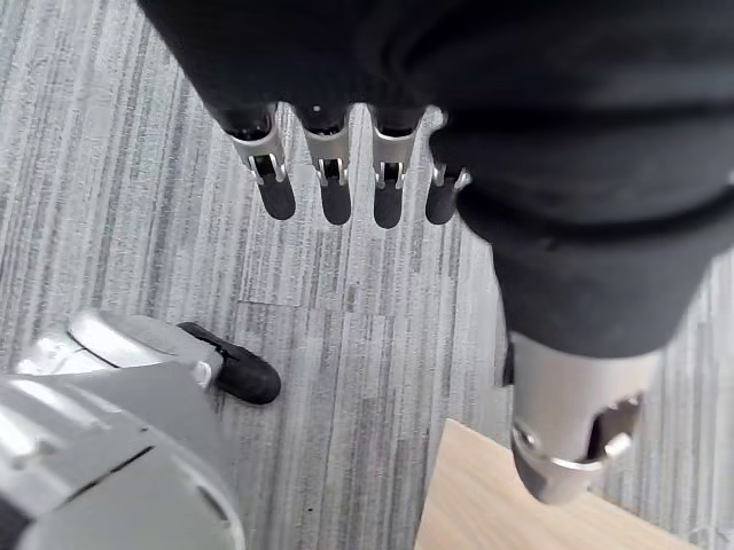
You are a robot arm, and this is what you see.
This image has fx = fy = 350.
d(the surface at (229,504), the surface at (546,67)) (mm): 199
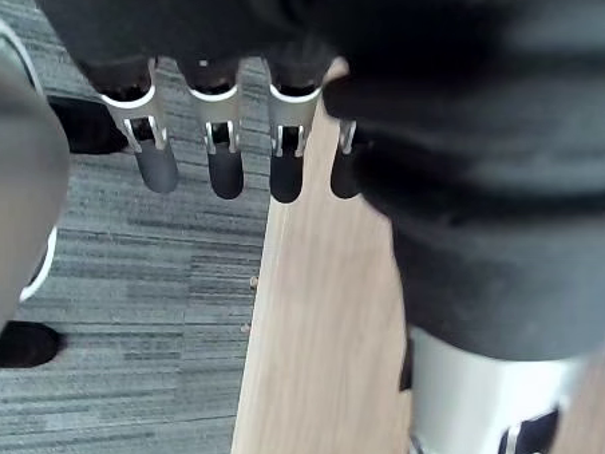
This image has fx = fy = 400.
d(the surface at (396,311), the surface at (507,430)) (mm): 681
